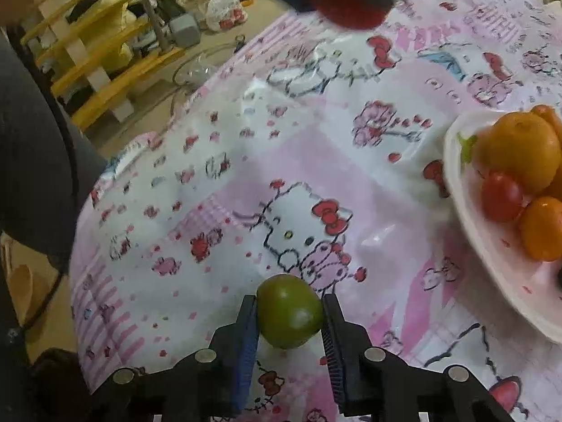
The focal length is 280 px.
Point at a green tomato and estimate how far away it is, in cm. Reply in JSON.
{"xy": [290, 308], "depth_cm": 11.0}
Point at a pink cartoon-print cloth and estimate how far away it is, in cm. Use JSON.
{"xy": [302, 163], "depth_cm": 17.6}
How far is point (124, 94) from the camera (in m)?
1.016
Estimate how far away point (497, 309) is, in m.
0.127
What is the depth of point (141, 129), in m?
1.059
